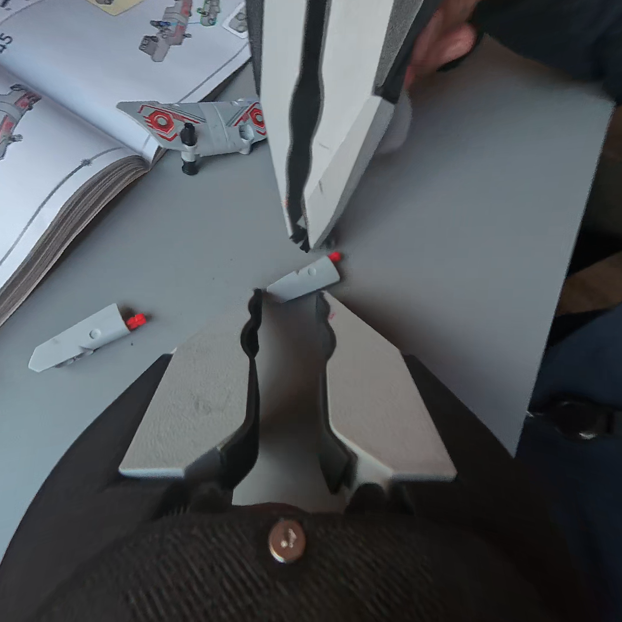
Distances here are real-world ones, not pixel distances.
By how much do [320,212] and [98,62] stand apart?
145mm

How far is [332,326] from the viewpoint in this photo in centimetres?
10.7

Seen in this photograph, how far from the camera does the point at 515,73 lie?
9.76 inches

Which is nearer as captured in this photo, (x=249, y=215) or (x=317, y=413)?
(x=317, y=413)

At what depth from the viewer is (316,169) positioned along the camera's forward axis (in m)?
0.132

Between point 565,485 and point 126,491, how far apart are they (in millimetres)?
274

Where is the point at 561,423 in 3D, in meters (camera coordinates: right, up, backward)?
(0.179, -0.082, -0.236)

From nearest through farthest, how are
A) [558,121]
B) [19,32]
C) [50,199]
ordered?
[50,199]
[19,32]
[558,121]

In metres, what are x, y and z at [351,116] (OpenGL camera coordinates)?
(0.014, 0.070, -0.118)

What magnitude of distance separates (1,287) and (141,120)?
0.300 feet

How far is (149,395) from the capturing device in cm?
7.7

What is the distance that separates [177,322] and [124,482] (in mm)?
92

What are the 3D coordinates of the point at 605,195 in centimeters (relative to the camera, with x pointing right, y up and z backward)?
(29.6, 11.7, -34.4)

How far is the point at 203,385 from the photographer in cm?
8.1

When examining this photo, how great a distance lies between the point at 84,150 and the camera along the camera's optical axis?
132mm

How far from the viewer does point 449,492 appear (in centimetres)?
6.1

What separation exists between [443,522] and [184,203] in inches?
6.48

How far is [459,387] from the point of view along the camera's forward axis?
167mm

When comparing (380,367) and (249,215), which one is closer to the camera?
(380,367)

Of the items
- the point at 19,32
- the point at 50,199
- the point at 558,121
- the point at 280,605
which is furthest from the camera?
the point at 558,121

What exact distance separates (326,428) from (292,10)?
152 millimetres

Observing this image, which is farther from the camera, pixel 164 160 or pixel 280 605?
pixel 164 160

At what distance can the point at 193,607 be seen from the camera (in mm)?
40
